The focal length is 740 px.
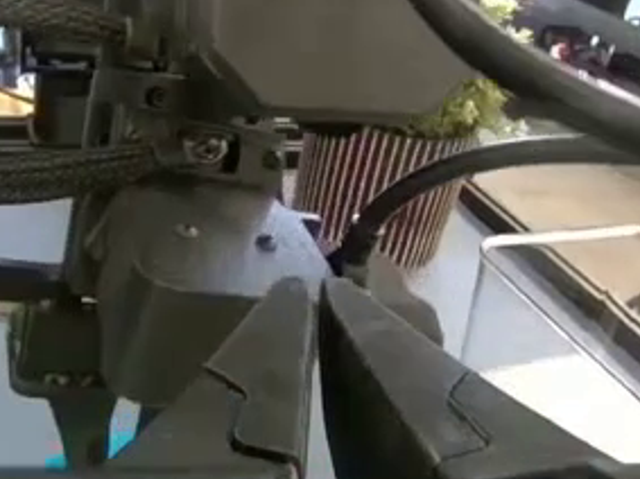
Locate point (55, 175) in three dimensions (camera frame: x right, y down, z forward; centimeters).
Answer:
(-6.1, -1.5, 16.6)

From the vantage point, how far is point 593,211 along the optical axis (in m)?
2.671

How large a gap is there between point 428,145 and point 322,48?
39.6 centimetres

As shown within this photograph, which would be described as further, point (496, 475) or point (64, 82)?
point (64, 82)

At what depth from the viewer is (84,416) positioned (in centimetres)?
20.5

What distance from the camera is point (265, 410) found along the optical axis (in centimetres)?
6.9

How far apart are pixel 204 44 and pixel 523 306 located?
1.233 ft

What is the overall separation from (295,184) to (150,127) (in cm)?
42.6

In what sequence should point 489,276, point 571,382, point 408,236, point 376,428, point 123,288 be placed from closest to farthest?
point 376,428 < point 123,288 < point 489,276 < point 571,382 < point 408,236

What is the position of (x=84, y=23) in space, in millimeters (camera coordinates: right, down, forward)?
(-56, -52, 172)

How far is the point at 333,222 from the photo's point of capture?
564 mm

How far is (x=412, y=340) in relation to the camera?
8.6cm

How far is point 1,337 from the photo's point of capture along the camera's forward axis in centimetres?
42.1

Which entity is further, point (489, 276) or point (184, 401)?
point (489, 276)

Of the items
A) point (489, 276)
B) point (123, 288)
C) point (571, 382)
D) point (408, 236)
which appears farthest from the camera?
point (408, 236)

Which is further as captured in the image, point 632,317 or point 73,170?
point 632,317

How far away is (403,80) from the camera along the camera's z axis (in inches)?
5.46

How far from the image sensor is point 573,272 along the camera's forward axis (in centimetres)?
50.4

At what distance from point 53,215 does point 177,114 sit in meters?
0.405

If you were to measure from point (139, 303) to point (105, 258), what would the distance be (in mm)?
22

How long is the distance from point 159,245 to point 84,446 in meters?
0.083

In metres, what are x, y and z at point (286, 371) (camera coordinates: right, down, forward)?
(-0.004, 0.013, 0.077)

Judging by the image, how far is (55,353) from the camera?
7.48 inches
